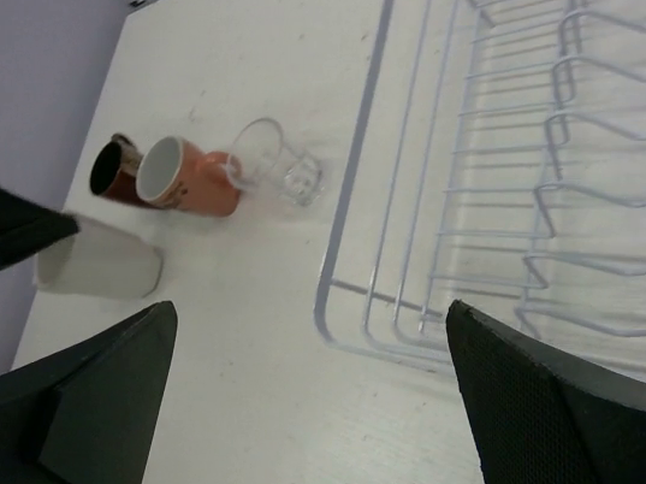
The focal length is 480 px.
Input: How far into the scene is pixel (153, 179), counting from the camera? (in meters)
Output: 0.461 meters.
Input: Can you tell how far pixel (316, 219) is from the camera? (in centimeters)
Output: 42.2 centimeters.
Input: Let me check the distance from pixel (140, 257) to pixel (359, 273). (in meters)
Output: 0.273 meters.
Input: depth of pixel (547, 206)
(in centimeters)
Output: 30.5 centimeters.
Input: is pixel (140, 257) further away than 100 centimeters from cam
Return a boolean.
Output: False
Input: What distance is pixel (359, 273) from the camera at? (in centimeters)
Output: 37.8 centimeters.
